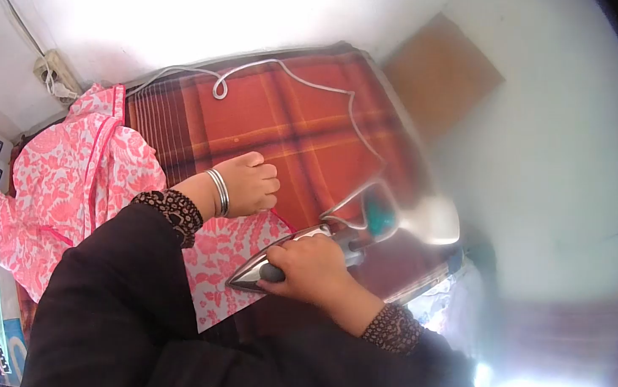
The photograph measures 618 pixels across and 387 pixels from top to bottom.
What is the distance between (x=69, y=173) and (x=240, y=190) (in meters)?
0.350

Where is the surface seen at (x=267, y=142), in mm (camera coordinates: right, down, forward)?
(-81, -104, 514)

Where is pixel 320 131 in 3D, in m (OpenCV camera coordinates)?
(0.027, -0.132, 0.550)

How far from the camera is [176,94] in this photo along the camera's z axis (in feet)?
1.643

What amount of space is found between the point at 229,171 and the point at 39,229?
1.470 ft

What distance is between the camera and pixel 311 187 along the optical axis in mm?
504

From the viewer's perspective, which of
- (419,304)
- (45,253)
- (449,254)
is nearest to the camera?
(45,253)

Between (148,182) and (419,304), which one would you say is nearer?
(148,182)

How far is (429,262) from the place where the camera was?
519mm

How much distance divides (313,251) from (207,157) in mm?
285

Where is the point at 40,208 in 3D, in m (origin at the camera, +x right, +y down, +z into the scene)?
(-0.518, 0.009, 0.304)

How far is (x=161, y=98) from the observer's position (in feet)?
1.588

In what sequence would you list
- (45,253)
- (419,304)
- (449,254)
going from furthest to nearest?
1. (419,304)
2. (449,254)
3. (45,253)

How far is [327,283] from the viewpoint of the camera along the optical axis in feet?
1.050

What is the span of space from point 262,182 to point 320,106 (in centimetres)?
28.9

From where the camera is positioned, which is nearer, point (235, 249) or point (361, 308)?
point (361, 308)

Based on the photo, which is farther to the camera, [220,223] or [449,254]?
[449,254]

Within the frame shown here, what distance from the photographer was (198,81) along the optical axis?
1.697 feet

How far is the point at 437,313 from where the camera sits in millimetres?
754

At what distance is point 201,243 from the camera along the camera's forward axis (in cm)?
42.2

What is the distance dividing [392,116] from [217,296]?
1.867ft

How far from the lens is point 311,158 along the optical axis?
52.4 centimetres

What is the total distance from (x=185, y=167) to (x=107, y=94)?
0.265 m
